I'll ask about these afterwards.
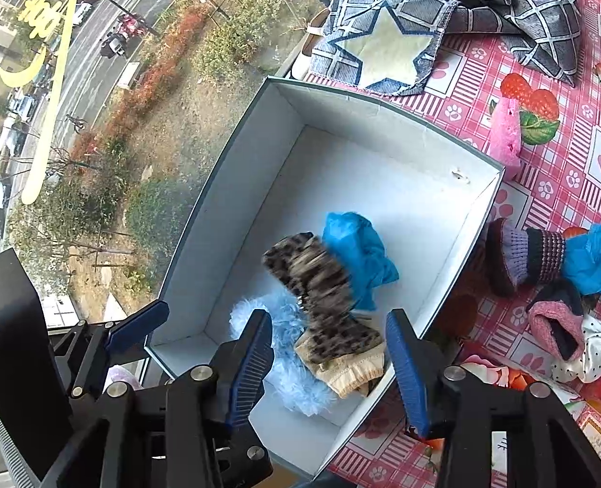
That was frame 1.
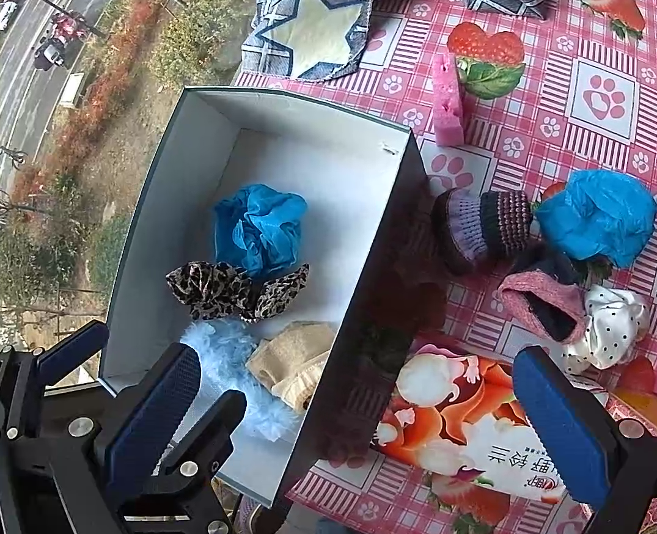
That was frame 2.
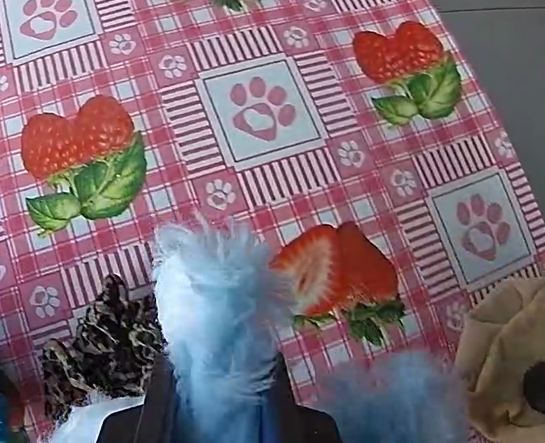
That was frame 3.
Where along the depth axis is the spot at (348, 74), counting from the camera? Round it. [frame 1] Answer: It's roughly 12 in from the lens.
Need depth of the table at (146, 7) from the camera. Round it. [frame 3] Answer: Roughly 14 in from the viewpoint.
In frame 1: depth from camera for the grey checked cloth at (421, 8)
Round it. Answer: Its depth is about 9 in.
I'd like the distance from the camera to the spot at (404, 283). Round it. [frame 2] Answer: Maybe 12 in.
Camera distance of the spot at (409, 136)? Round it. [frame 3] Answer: Close to 14 in.
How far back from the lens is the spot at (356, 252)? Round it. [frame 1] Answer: It's 9 in away.
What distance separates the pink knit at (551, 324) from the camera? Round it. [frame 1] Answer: The camera is 7 in from the pink knit at (551, 324).
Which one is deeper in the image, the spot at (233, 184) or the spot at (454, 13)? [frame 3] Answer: The spot at (454, 13), by depth.
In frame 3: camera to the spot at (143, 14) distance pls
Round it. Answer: Maybe 14 in.
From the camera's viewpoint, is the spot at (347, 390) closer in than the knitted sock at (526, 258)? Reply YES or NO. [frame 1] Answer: NO
